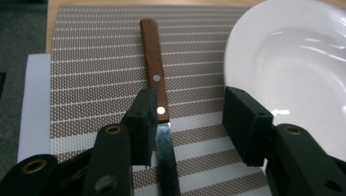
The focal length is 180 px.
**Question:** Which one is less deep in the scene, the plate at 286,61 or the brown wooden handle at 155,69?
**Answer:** It's the brown wooden handle.

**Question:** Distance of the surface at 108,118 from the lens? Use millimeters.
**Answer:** Its depth is about 143 mm.

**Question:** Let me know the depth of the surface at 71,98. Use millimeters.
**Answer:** The depth is 143 mm.

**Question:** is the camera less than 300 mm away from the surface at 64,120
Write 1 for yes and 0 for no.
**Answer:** 1

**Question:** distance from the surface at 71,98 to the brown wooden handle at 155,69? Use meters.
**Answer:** I get 0.073 m.

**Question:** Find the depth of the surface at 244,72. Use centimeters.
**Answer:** Somewhere near 15.0 cm.

